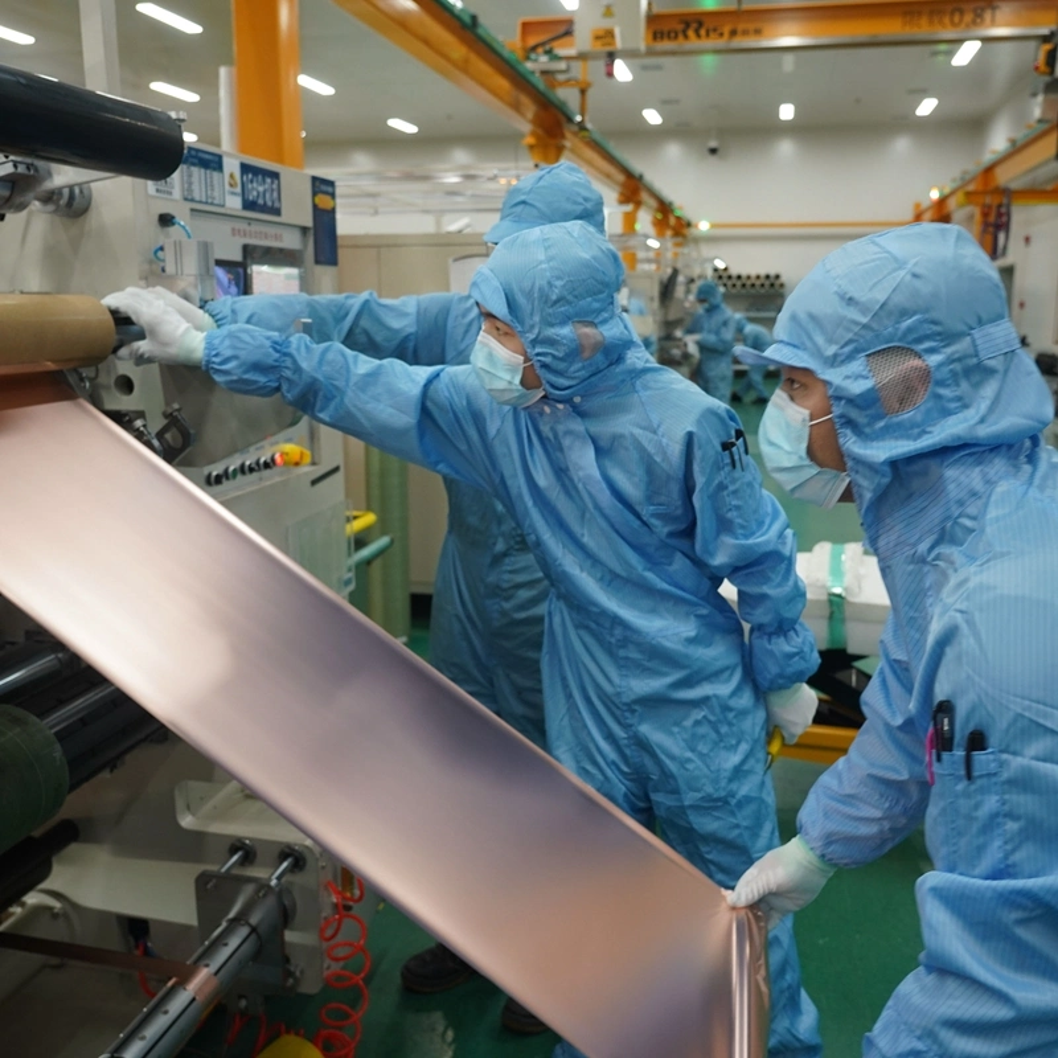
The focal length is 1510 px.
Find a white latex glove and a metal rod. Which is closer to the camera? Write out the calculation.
White latex glove: pixel (782, 881), depth ~ 210.6 cm
Metal rod: pixel (80, 706), depth ~ 233.3 cm
Compare the depths: 210.6 < 233.3
Closer: white latex glove
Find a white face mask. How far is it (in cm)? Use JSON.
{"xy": [795, 454], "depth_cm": 202.8}
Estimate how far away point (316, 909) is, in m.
2.555
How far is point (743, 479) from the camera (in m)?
2.449
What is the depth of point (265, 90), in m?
3.270
